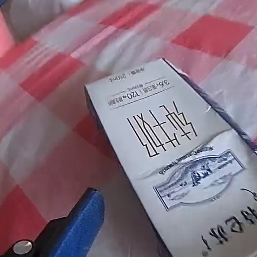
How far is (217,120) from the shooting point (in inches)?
4.92

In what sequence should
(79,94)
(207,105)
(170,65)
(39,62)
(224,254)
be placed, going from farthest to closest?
(39,62), (79,94), (170,65), (207,105), (224,254)

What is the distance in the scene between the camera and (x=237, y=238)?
0.089 metres

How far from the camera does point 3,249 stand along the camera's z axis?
0.503ft

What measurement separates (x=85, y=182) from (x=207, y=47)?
0.468 feet

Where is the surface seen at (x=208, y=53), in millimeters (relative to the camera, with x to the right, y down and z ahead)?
(63, -61, 208)

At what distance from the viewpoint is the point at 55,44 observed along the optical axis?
0.983 feet

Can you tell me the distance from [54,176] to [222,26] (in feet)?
0.617

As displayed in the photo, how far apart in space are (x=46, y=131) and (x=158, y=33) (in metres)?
0.135

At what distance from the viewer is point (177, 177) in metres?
0.111

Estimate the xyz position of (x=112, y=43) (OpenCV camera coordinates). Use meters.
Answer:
(-0.018, -0.082, 0.260)

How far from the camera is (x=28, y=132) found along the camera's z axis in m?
0.214

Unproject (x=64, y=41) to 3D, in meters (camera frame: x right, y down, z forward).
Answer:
(-0.077, -0.096, 0.297)

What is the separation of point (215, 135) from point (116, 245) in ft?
0.250

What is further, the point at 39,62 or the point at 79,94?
the point at 39,62

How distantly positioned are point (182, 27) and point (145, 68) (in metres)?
0.107

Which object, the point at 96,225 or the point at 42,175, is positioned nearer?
the point at 96,225

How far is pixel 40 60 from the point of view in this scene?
0.286 m

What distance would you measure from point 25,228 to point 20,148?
68 mm

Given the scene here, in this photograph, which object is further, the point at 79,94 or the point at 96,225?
the point at 79,94

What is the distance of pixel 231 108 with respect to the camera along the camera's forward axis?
0.544 ft

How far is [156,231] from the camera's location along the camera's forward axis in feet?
0.331

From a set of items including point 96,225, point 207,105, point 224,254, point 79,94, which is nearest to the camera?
point 224,254
